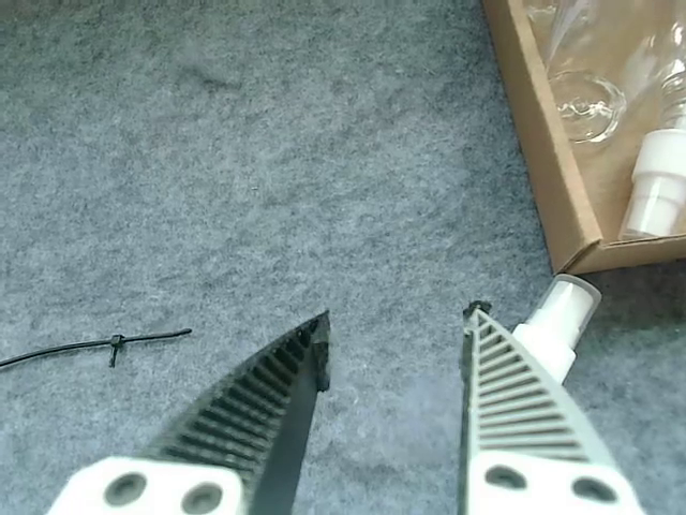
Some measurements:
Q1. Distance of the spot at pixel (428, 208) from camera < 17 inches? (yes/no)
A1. Yes

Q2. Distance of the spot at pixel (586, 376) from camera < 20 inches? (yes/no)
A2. Yes

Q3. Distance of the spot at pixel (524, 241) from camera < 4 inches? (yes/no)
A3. No

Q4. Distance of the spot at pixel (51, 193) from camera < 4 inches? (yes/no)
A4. No

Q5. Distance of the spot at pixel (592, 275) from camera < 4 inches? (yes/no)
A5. No

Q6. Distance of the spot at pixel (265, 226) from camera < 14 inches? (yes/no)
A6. Yes

